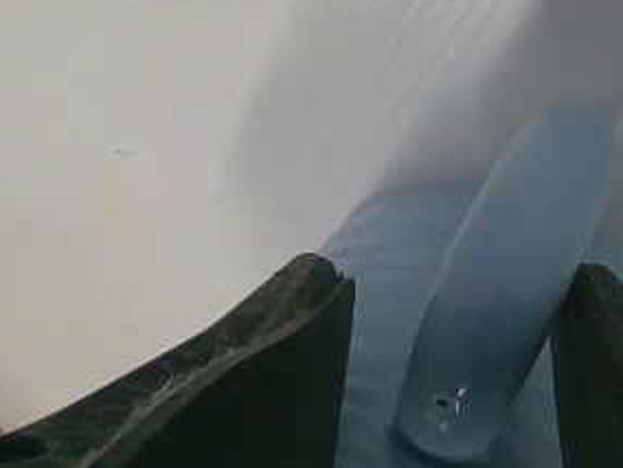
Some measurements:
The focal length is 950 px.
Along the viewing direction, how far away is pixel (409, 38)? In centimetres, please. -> About 18.4 centimetres
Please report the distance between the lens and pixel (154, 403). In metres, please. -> About 0.088 metres
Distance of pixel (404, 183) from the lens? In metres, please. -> About 0.208 metres
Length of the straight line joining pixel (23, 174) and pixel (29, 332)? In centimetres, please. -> About 6.8 centimetres
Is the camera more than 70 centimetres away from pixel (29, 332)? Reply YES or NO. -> NO
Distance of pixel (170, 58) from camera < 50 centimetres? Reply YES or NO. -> YES
